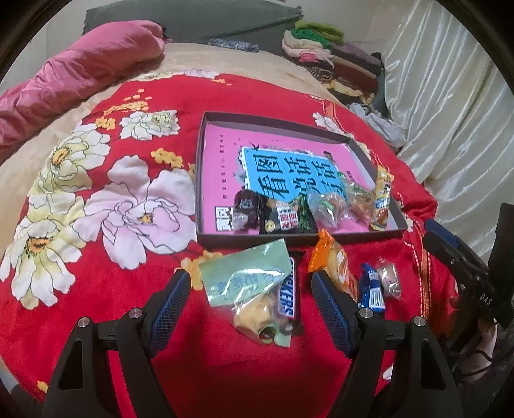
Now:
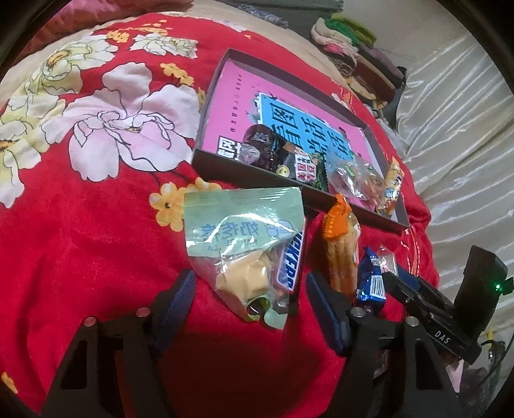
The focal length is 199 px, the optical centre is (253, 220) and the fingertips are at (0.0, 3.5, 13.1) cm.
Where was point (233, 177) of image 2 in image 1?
[230, 245]
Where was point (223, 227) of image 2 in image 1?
[232, 282]
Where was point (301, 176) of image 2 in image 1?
[285, 225]
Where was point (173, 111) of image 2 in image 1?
[173, 194]
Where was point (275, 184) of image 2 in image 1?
[263, 241]
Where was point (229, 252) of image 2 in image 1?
[239, 299]
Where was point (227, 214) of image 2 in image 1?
[233, 272]
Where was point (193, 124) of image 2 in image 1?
[192, 202]
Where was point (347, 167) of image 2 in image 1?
[326, 202]
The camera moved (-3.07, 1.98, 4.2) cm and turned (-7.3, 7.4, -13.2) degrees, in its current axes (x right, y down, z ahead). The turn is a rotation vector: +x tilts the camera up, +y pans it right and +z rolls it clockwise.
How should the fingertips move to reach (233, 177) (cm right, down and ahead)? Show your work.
Match in image 1: (230, 245)
Lens distortion: small
Without the rotation = (230, 245) rotated by (7.3, -7.4, 13.2) degrees = (202, 211)
Disparity in y = 211 − 177 = 34 px
Pixels from centre = 211 − 220 = -9 px
Depth = (focal length × move down − pixels from centre × move ahead) / disparity = (199 × 1.98 − (-9) × 4.2) / 34 = (394.02 − (-37.8)) / 34 = 431.82 / 34 = 12.7 cm
Right of the camera = (x − centre x) × depth / focal length = (233 − 253) × 12.7 / 199 = -1.3 cm
Down from the camera = (y − centre y) × depth / focal length = (177 − 220) × 12.7 / 199 = -2.7 cm
Offset = (right, down, depth) − fingertips = (-1.3, -2.7, 12.7) − (0.0, 3.5, 13.1) = (-1.3, -6.2, -0.4) cm
Is that point where the fingertips would close? no
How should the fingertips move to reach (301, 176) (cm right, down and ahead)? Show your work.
Match in image 1: (285, 225)
Lens distortion: small
Without the rotation = (285, 225) rotated by (7.3, -7.4, 13.2) degrees = (260, 204)
Disparity in x = 260 − 301 = -41 px
Pixels from centre = 260 − 253 = 7 px
Depth = (focal length × move right − pixels from centre × move ahead) / disparity = (199 × (-3.07) − 7 × 4.2) / (-41) = (-610.93 − 29.4) / (-41) = -640.33 / (-41) = 15.6 cm
Right of the camera ≈ 4.0 cm
Down from the camera ≈ -3.5 cm
Offset = (right, down, depth) − fingertips = (4.0, -3.5, 15.6) − (0.0, 3.5, 13.1) = (4.0, -7.0, 2.5) cm
Is that point where the fingertips would close? no
